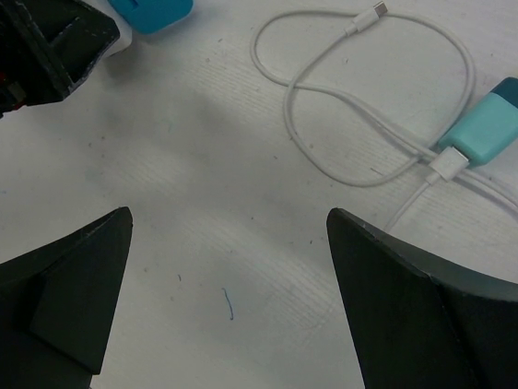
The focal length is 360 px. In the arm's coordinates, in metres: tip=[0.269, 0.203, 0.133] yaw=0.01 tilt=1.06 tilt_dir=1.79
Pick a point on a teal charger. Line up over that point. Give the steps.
Teal charger: pixel (488, 130)
Going straight down, the gripper lands at: (287, 221)
Error right in the image ~ 0.117 m
Error up in the image ~ 0.047 m
Image right, in the arm's axes = (cos(yaw), sin(yaw)) = (cos(0.01), sin(0.01)) = (1.000, 0.010)
Image up, in the arm's axes = (-sin(yaw), cos(yaw)) = (-0.010, 1.000)
Move = error right * image right + error up * image up = 0.117 * (1.000, 0.010) + 0.047 * (-0.010, 1.000) = (0.117, 0.048) m
New position = tip + move = (0.269, 0.203) + (0.117, 0.048) = (0.386, 0.251) m
Distance to move = sqrt(0.117**2 + 0.048**2) = 0.126 m
Lined up already (within 0.02 m)? 0.126 >= 0.02, so no
